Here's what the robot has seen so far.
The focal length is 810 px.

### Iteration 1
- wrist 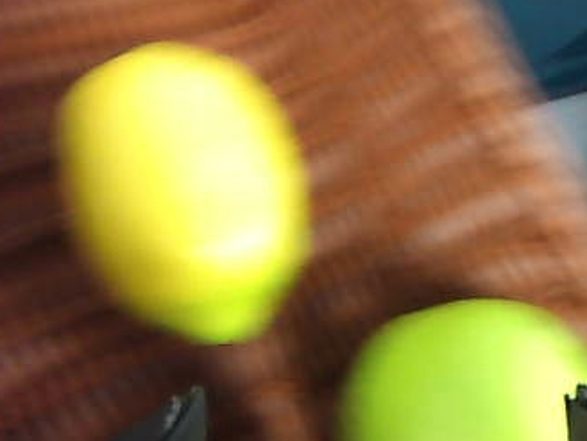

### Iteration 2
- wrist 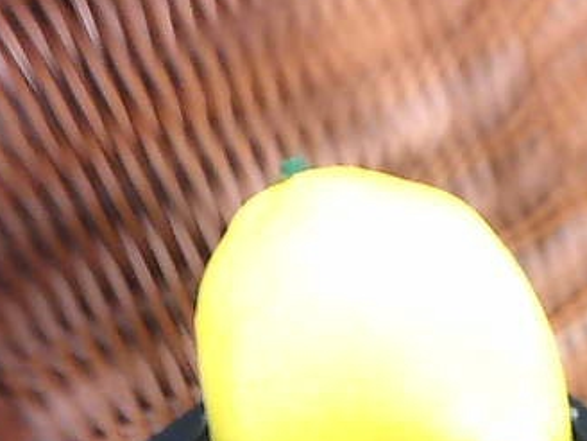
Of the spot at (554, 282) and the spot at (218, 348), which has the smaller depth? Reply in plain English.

Of the spot at (554, 282) and the spot at (218, 348), nearest the camera position is the spot at (218, 348).


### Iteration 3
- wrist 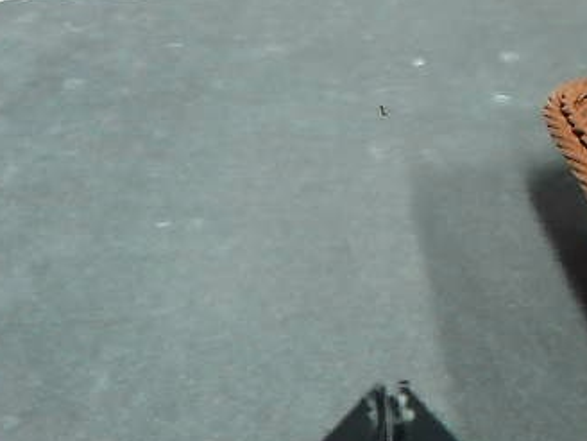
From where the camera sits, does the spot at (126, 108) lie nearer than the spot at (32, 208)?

no

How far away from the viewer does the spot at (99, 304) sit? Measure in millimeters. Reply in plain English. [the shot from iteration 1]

The z-distance from the camera to the spot at (99, 304) is 234 millimeters.

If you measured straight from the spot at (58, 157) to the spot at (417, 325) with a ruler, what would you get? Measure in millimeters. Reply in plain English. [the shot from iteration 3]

Straight-line distance, the spot at (58, 157) to the spot at (417, 325): 249 millimeters.

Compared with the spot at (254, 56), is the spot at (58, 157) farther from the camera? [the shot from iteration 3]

no

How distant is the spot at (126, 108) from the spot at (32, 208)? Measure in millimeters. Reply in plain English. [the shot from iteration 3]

The real-world distance between the spot at (32, 208) and the spot at (126, 108) is approximately 121 millimeters.

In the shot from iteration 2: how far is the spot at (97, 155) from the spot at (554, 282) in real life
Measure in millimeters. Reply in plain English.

The distance of the spot at (554, 282) from the spot at (97, 155) is about 105 millimeters.

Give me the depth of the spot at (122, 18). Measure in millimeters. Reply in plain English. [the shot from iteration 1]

Along the camera's viewing axis, the spot at (122, 18) is 269 millimeters out.

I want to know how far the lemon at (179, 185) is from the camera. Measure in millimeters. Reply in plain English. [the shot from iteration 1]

In camera coordinates, the lemon at (179, 185) has a depth of 199 millimeters.

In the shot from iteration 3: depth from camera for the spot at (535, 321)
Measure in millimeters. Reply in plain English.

The photo places the spot at (535, 321) at a depth of 319 millimeters.

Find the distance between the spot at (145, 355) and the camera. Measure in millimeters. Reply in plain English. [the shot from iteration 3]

The scene depth at the spot at (145, 355) is 324 millimeters.

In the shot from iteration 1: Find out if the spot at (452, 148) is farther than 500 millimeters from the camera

no

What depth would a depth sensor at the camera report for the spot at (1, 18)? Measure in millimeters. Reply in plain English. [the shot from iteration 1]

The spot at (1, 18) sits 259 millimeters from the camera.

